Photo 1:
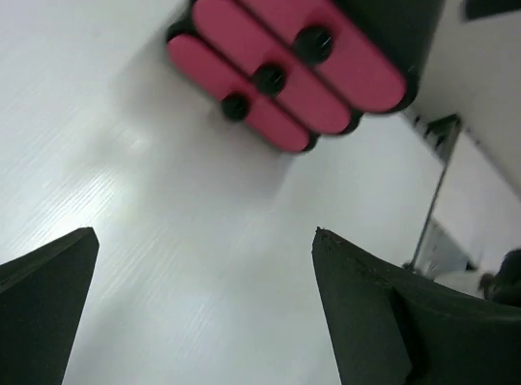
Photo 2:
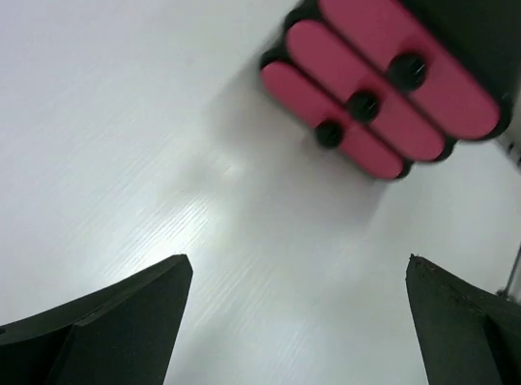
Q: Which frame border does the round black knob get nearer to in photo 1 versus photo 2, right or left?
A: Left
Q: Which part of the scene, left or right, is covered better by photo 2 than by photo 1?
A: Left
